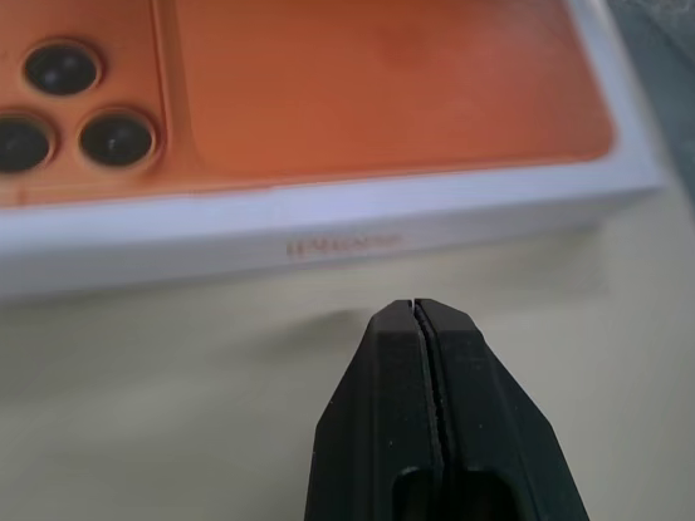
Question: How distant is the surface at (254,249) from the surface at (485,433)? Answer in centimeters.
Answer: About 6.0 cm apart.

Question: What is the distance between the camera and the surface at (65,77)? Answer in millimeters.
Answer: About 96 mm.

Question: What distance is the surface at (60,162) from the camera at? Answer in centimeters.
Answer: Around 9.0 cm.

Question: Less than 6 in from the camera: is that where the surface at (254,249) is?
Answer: Yes

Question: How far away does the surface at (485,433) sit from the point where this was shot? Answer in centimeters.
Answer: 5.9 cm.

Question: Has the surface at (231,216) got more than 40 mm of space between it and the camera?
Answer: Yes

